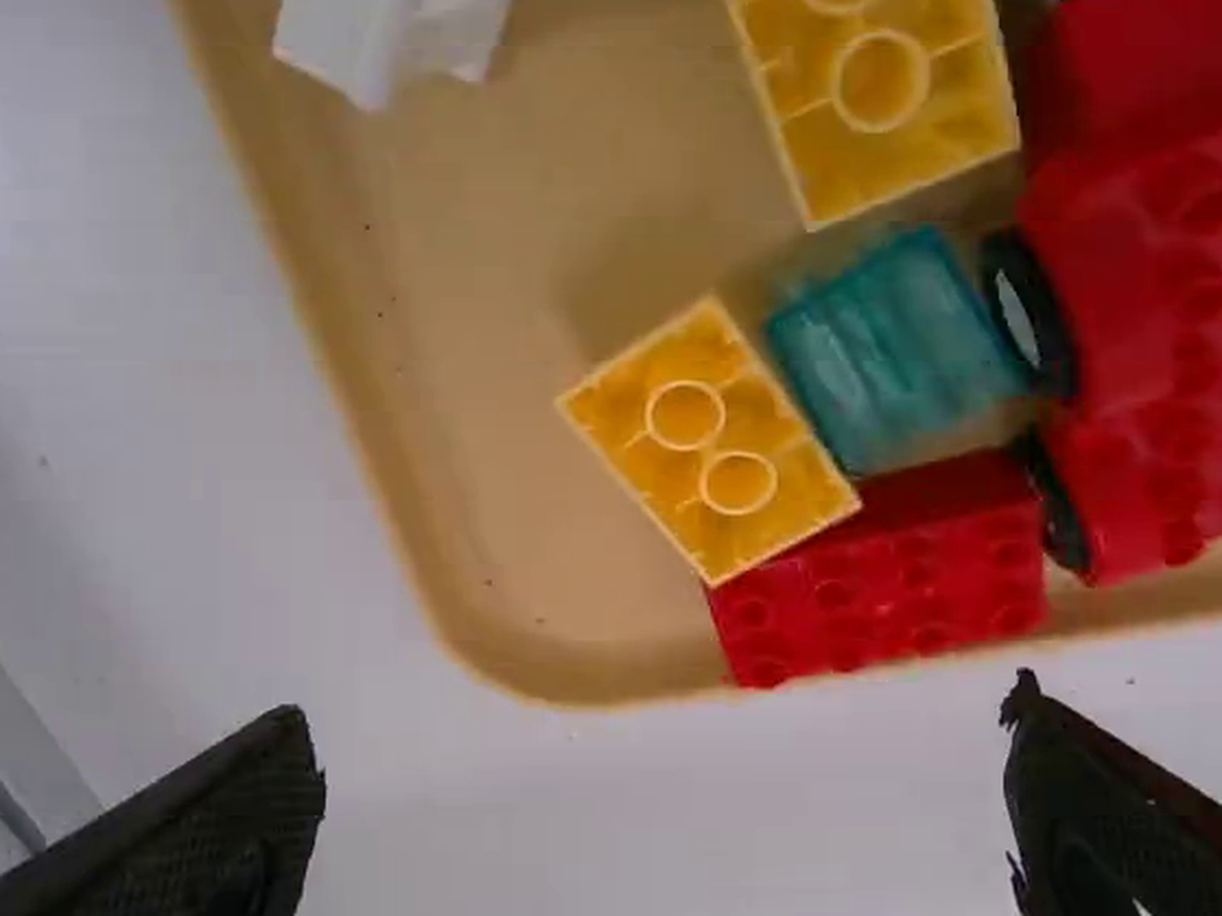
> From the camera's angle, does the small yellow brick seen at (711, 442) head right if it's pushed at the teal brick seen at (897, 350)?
yes
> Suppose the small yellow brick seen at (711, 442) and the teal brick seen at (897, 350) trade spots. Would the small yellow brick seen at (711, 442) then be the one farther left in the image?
no
